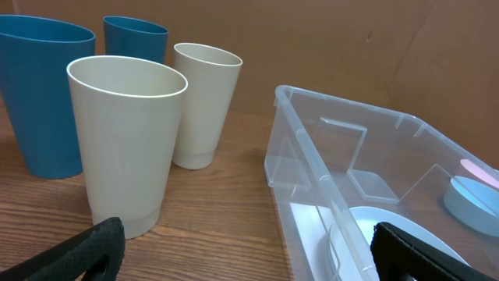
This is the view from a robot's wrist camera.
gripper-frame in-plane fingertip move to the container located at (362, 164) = Right by 21.6 cm; down by 18.2 cm
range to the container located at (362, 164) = 48.6 cm
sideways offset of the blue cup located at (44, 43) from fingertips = Left by 18.2 cm
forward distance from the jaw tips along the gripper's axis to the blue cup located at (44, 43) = 16.5 cm
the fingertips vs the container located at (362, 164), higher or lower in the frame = Lower
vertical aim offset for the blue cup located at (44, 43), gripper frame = Up by 5.3 cm
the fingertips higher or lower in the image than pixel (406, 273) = Higher
